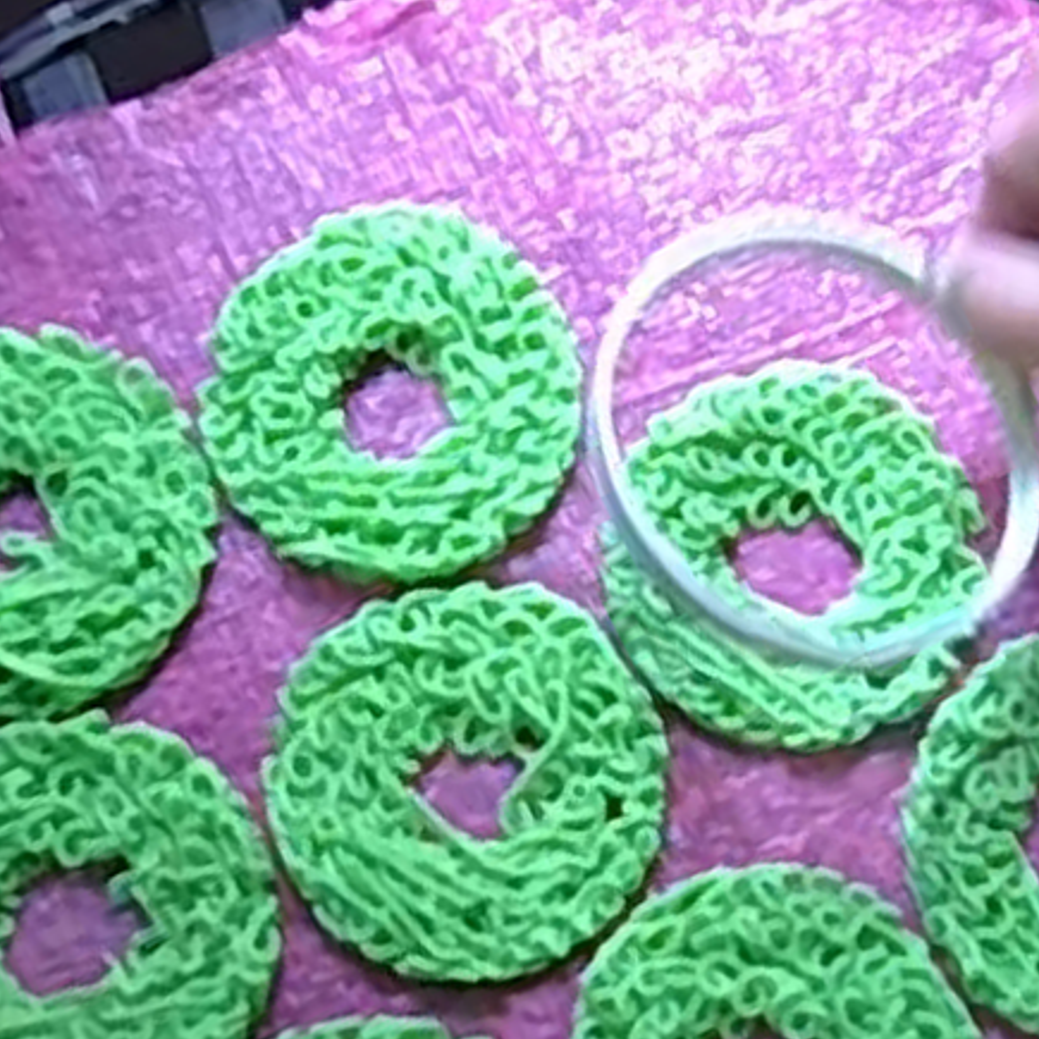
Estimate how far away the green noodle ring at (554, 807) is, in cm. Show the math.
Edges: (261, 778), (667, 778)
Real size ≈ 8.2 cm
Size in pixels = 667 − 261 = 406 px
Focal length ≈ 1810 px
Distance from the camera = focal length × real size ÷ size in pixels = 1810 × 8.2 ÷ 406 = 36.6 cm
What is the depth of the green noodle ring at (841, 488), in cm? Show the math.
Edges: (792, 360), (792, 754)
Real size ≈ 8.2 cm
Size in pixels = 754 − 360 = 394 px
Distance from the camera = focal length × real size ÷ size in pixels = 1810 × 8.2 ÷ 394 = 37.7 cm
